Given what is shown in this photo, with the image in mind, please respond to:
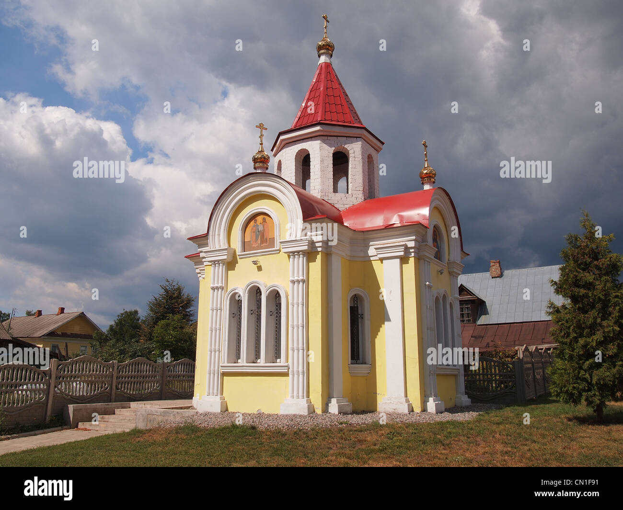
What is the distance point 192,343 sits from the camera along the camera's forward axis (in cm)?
2600

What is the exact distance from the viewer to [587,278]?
387 inches

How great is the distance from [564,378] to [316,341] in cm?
512

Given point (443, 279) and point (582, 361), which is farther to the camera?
point (443, 279)

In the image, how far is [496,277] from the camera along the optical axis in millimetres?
27078

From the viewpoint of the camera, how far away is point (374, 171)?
16.0 m

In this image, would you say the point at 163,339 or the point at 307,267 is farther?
the point at 163,339

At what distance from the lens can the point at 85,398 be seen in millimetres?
13336

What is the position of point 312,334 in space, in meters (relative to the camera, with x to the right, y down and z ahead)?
(0.03, 1.80, 11.14)

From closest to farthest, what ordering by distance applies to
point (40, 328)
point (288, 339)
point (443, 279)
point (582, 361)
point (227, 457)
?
point (227, 457)
point (582, 361)
point (288, 339)
point (443, 279)
point (40, 328)

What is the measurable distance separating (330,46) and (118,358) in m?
15.5

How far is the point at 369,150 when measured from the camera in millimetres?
15680

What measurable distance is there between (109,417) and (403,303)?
25.7ft

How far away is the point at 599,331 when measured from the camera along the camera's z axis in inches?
376

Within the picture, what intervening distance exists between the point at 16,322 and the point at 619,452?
43.6 m

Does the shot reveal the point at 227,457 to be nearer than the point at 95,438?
Yes

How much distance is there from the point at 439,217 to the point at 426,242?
80.9 inches

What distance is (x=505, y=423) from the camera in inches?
393

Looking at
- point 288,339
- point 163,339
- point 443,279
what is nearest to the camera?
point 288,339

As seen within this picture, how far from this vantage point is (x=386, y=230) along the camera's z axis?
12.2 m

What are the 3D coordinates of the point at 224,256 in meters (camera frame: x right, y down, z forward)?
(-2.21, 0.05, 12.62)

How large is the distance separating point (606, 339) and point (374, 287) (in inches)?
198

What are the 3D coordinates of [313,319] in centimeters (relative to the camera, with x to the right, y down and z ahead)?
(4, 147, 1119)
